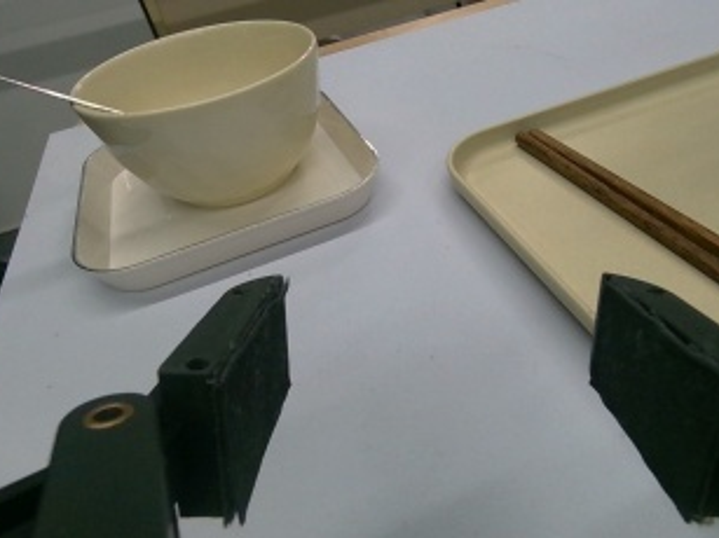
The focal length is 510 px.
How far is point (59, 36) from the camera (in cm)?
116.5
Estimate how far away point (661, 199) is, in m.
0.224
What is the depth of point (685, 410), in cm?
7.7
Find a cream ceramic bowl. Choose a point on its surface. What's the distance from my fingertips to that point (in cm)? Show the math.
Where the fingertips would meet: pixel (430, 314), depth ≈ 11.4 cm
Cream ceramic bowl: pixel (240, 136), depth ≈ 22.7 cm
Ahead = object depth - fingertip depth = 22.7 - 11.4 = 11.3 cm
Right of the fingertips ≈ -7.6 cm
Down from the fingertips ≈ -7.2 cm
Straight-line distance = sqrt(ahead^2 + right^2 + down^2) = sqrt(11.3^2 + (-7.6)^2 + (-7.2)^2) = 15.4 cm
